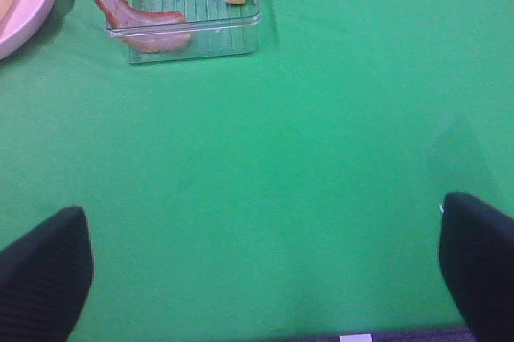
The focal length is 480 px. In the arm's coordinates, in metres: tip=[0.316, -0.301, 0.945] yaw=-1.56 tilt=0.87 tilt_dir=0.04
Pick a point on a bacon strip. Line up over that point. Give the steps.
Bacon strip: at (120, 14)
Spot straight below the gripper: (262, 317)
Gap right in the image ≈ -0.119 m
Gap up in the image ≈ 0.242 m
Image right, in the arm's axes = (cos(yaw), sin(yaw)) = (cos(-1.56), sin(-1.56)) = (0.011, -1.000)
Image up, in the arm's axes = (-sin(yaw), cos(yaw)) = (1.000, 0.011)
Move = gap right * image right + gap up * image up = -0.119 * (0.011, -1.000) + 0.242 * (1.000, 0.011) = (0.241, 0.122) m
Target = tip + move = (0.316, -0.301) + (0.241, 0.122) = (0.557, -0.179) m
Length of the move = sqrt(0.241^2 + 0.122^2) = 0.270 m
Lined up before moving (within 0.02 m)? 0.270 >= 0.02, so no
